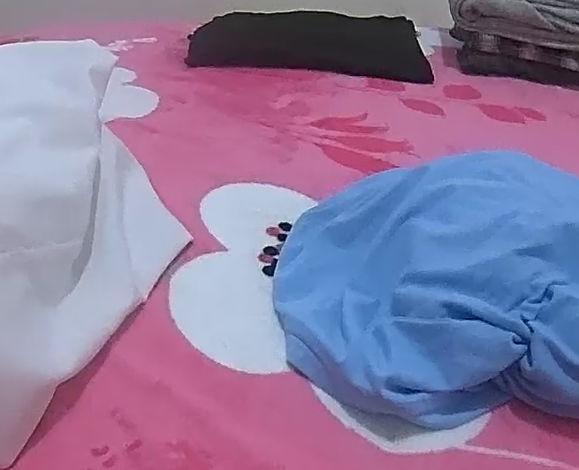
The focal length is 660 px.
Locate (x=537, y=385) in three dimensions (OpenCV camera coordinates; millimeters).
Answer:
(130, 75, 325)

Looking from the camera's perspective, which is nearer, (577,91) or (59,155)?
(59,155)

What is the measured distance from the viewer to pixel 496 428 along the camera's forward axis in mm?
330

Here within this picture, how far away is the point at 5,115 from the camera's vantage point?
383 millimetres

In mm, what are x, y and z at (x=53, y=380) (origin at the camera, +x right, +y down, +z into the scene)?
(-117, 67, 309)

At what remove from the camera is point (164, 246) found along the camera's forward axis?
16.85 inches

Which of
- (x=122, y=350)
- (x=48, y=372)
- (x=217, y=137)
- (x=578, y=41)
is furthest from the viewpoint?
(x=578, y=41)

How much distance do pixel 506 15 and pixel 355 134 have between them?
0.288m

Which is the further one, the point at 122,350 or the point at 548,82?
the point at 548,82

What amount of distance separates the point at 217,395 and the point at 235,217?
0.172m

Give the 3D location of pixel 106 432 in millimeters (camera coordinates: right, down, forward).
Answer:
(-94, 97, 319)

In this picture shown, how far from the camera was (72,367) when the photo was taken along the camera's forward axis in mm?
322

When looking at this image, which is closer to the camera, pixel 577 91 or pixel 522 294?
pixel 522 294

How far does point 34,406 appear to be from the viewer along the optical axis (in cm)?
30.1

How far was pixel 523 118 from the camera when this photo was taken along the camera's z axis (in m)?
0.674

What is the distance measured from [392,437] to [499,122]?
1.437 feet

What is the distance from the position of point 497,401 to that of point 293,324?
0.120 metres

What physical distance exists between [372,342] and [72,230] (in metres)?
0.178

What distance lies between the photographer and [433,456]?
0.314m

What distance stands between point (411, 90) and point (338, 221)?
33.5 centimetres

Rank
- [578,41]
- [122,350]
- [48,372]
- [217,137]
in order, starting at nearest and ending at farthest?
[48,372], [122,350], [217,137], [578,41]

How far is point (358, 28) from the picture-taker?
849mm

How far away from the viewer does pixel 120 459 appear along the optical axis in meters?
0.306
